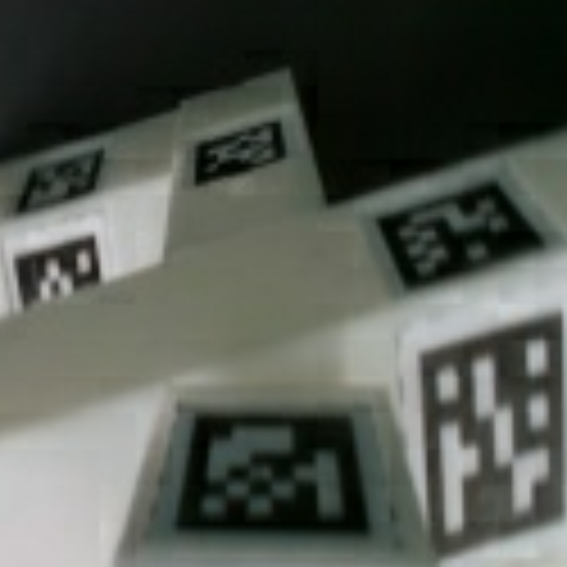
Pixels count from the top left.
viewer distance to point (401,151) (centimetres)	20.8
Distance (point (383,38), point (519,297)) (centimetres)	10.3
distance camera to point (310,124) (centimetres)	20.4
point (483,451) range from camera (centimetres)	11.0
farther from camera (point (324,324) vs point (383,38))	point (383,38)
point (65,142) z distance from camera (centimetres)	19.9
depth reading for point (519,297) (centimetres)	10.7
